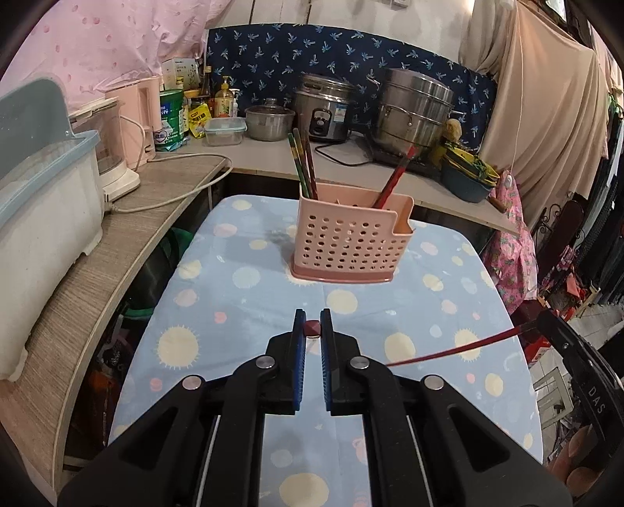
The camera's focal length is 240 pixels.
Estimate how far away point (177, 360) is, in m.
0.256
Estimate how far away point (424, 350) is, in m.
0.320
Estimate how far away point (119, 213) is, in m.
0.351
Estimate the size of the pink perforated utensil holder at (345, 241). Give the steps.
Real size ~ 15.8 cm
Edge pixels: (348, 282), (359, 188)
Size in the image = sqrt((359 - 348)**2 + (282 - 188)**2) = 95 px
